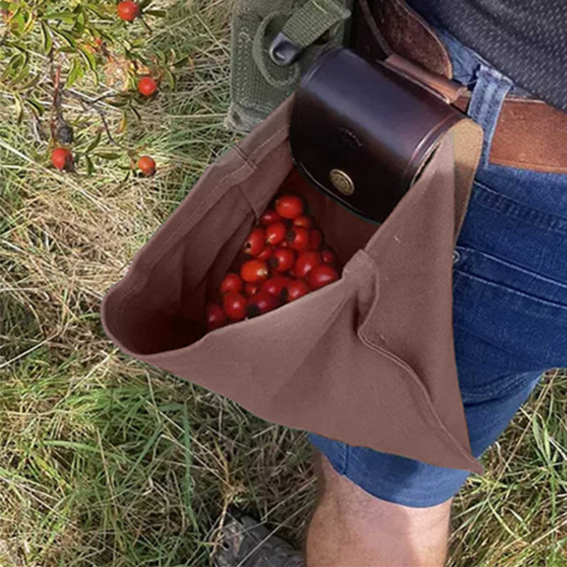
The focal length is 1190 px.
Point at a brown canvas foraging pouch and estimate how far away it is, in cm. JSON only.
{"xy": [349, 320], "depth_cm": 77.5}
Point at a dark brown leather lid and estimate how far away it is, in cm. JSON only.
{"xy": [365, 131], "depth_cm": 77.7}
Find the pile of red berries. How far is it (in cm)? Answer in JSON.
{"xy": [276, 264], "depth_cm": 91.0}
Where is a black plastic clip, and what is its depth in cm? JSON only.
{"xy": [284, 50], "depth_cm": 87.8}
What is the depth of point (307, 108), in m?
0.79
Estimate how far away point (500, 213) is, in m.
0.80
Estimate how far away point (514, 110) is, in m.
0.77
